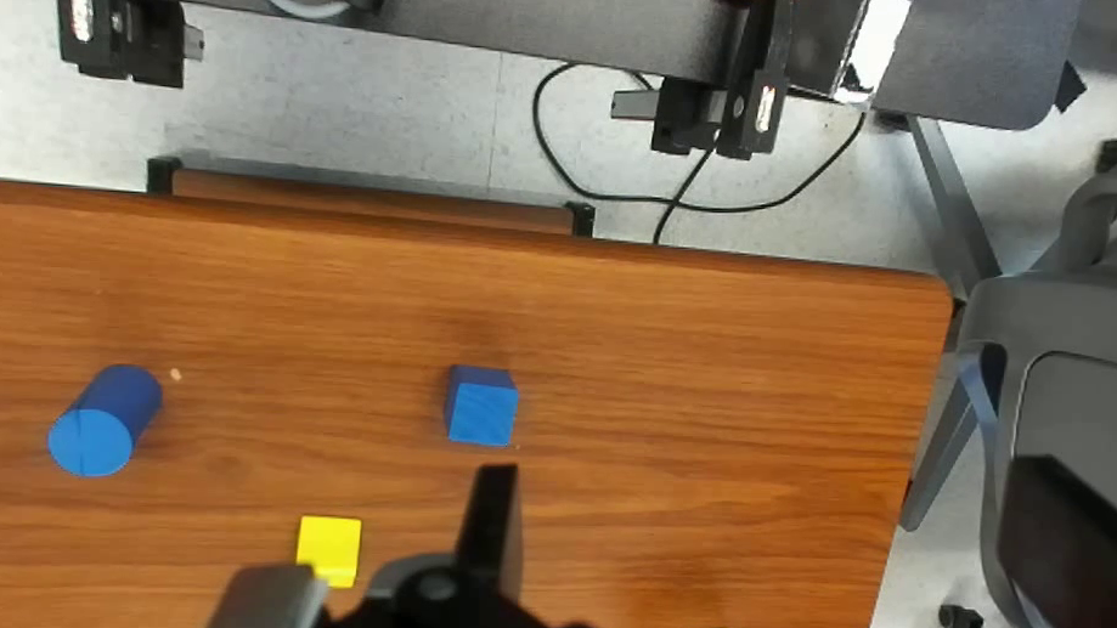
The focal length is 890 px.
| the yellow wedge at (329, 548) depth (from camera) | 45.6 cm |
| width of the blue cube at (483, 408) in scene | 3.3 cm |
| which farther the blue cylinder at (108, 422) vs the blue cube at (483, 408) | the blue cube |
